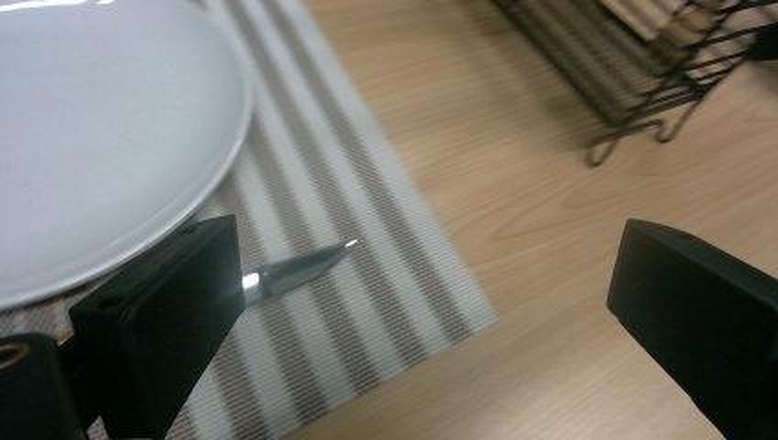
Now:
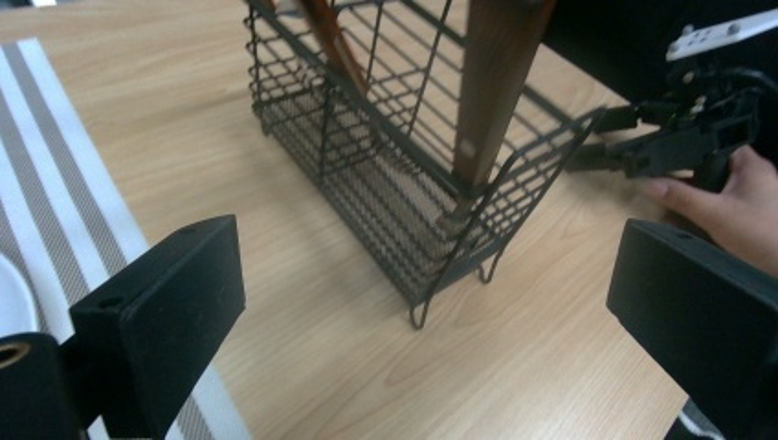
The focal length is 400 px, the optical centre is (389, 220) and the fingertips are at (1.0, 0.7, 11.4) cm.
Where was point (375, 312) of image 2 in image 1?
[550, 144]
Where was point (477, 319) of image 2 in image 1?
[655, 173]
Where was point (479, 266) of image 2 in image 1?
[659, 122]
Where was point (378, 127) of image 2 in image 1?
out of view
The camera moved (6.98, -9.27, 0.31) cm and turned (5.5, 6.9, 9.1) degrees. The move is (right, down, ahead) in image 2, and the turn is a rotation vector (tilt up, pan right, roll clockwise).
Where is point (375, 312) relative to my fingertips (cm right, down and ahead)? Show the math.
Same point in image 1: (550, 144)
Lens distortion: small
Corrected for the turn = (550, 144) rotated by (-5.5, -6.9, -9.1) degrees = (484, 166)
Parallax in y = 166 - 312 = -146 px
Pixels from centre = 166 - 220 = -54 px
Depth = (focal length * move down - pixels from centre * move ahead) / parallax = (400 * (-9.27) - (-54) * 0.31) / (-146) = (-3708 - (-16.74)) / (-146) = -3691.26 / (-146) = 25.3 cm
Right of the camera = (x - centre x) * depth / focal length = (375 - 389) * 25.3 / 400 = -0.9 cm
Down from the camera = (y - centre y) * depth / focal length = (312 - 220) * 25.3 / 400 = 5.8 cm
From the fingertips = (right, down, depth) - fingertips = (-0.9, 5.8, 25.3) - (1.0, 0.7, 11.4) = (-1.9, 5.1, 13.9) cm
Would the fingertips close on that exact spot? no
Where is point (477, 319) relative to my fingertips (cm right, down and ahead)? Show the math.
Same point in image 1: (655, 173)
Lens distortion: small
Corrected for the turn = (655, 173) rotated by (-5.5, -6.9, -9.1) degrees = (581, 179)
Parallax in y = 179 - 319 = -140 px
Pixels from centre = 179 - 220 = -41 px
Depth = (focal length * move down - pixels from centre * move ahead) / parallax = (400 * (-9.27) - (-41) * 0.31) / (-140) = (-3708 - (-12.71)) / (-140) = -3695.29 / (-140) = 26.4 cm
Right of the camera = (x - centre x) * depth / focal length = (477 - 389) * 26.4 / 400 = 5.8 cm
Down from the camera = (y - centre y) * depth / focal length = (319 - 220) * 26.4 / 400 = 6.5 cm
From the fingertips = (right, down, depth) - fingertips = (5.8, 6.5, 26.4) - (1.0, 0.7, 11.4) = (4.8, 5.8, 15.0) cm
Would the fingertips close on that exact spot? no
